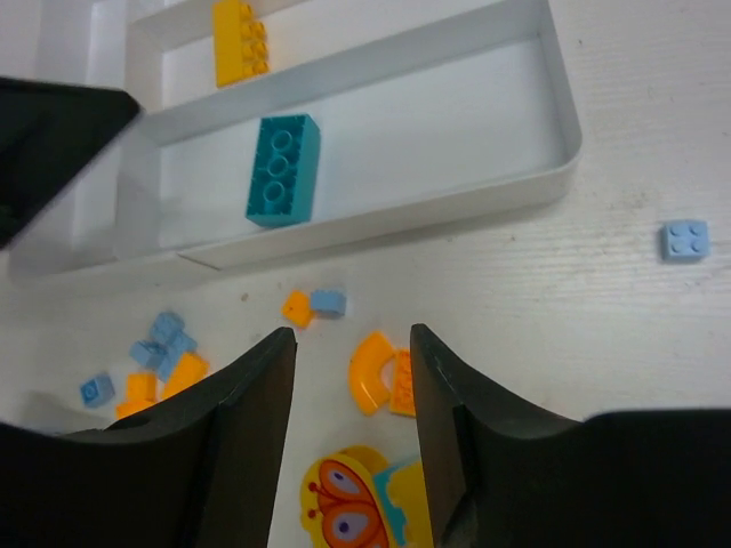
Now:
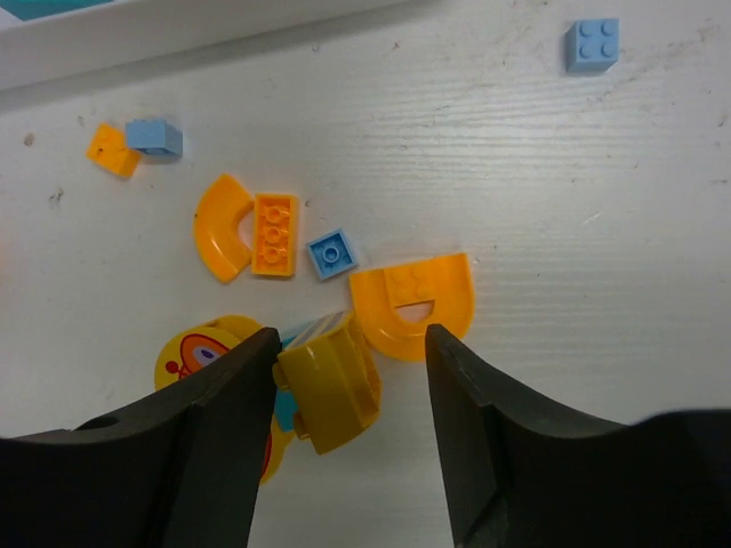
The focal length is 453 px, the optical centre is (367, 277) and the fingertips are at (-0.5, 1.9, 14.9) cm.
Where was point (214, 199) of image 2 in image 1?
[366, 349]
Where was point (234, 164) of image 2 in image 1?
[383, 325]
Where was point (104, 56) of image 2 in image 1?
[302, 246]
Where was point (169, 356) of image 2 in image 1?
[311, 478]
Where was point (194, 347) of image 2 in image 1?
[329, 470]
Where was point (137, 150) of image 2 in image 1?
[316, 310]
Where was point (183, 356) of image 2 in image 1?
[321, 478]
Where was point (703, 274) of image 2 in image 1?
out of view
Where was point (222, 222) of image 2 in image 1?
[370, 367]
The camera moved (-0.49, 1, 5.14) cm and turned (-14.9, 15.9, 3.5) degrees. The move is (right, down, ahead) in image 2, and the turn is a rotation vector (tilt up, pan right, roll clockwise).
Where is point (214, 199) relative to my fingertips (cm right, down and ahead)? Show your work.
Match in image 1: (366, 349)
Lens distortion: small
With the camera's turn undone = (366, 349) rotated by (14.9, -15.9, -3.5) degrees = (238, 234)
Shift in y = 234 - 199 = 35 px
Pixels from centre = 234 - 277 = -43 px
Depth = (focal length * move down - pixels from centre * move ahead) / shift = (453 * 1 - (-43) * 5.14) / 35 = (453 - (-221.02)) / 35 = 674.02 / 35 = 19.3 cm
Right of the camera = (x - centre x) * depth / focal length = (214 - 367) * 19.3 / 453 = -6.5 cm
Down from the camera = (y - centre y) * depth / focal length = (199 - 277) * 19.3 / 453 = -3.3 cm
From the fingertips = (right, down, depth) - fingertips = (-6.5, -3.3, 19.3) - (-0.5, 1.9, 14.9) = (-6.0, -5.2, 4.4) cm
Between the fingers? no
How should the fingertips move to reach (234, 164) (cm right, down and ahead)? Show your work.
Match in image 1: (383, 325)
Lens distortion: small
With the camera's turn undone = (383, 325) rotated by (14.9, -15.9, -3.5) degrees = (253, 208)
Shift in y = 208 - 164 = 44 px
Pixels from centre = 208 - 277 = -69 px
Depth = (focal length * move down - pixels from centre * move ahead) / shift = (453 * 1 - (-69) * 5.14) / 44 = (453 - (-354.66)) / 44 = 807.66 / 44 = 18.4 cm
Right of the camera = (x - centre x) * depth / focal length = (234 - 367) * 18.4 / 453 = -5.4 cm
Down from the camera = (y - centre y) * depth / focal length = (164 - 277) * 18.4 / 453 = -4.6 cm
From the fingertips = (right, down, depth) - fingertips = (-5.4, -4.6, 18.4) - (-0.5, 1.9, 14.9) = (-4.9, -6.5, 3.5) cm
Between the fingers? no
